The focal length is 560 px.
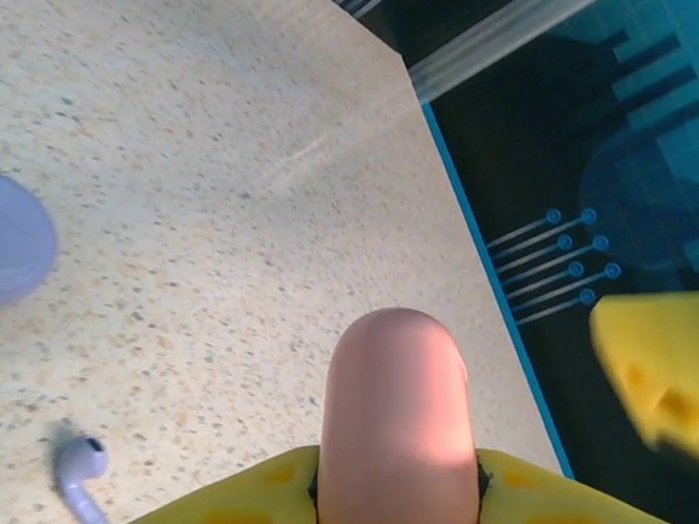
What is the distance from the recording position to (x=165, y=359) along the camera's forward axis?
0.248m

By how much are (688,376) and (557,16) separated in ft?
2.239

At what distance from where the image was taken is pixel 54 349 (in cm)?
21.1

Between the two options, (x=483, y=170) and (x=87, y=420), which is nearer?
(x=87, y=420)

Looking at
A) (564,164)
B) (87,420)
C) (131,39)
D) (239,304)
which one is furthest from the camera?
(564,164)

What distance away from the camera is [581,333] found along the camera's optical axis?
2.166 feet

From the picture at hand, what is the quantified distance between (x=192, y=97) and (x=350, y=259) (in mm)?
154

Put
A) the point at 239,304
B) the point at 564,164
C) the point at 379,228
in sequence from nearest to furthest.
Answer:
the point at 239,304 < the point at 379,228 < the point at 564,164

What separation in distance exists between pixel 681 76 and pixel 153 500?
0.687m

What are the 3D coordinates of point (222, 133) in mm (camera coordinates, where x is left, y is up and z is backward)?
(78, 80, -352)

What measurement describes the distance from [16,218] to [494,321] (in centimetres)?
50.9

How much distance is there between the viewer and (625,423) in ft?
2.043

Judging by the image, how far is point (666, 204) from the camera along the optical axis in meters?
0.618

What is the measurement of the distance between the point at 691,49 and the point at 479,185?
294mm

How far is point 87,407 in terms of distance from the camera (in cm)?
21.1

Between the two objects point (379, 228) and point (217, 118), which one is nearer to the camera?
point (217, 118)

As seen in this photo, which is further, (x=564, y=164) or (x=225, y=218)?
(x=564, y=164)

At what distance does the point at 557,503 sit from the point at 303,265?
298 millimetres

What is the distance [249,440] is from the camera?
0.265m

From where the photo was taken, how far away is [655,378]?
13.0cm

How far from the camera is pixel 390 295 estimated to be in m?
0.441

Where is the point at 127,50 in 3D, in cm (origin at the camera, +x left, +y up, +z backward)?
(12.0, 11.5, -31.2)

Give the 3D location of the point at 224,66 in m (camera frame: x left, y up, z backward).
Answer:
(0.084, 0.132, -0.384)
